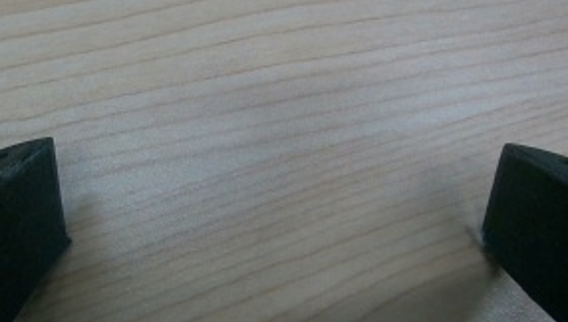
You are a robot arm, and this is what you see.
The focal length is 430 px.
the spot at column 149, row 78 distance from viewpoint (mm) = 112
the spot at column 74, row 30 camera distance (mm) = 115
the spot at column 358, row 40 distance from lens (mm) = 123
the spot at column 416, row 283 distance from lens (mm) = 99
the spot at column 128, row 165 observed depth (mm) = 102
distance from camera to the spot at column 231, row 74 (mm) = 115
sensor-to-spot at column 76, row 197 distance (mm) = 98
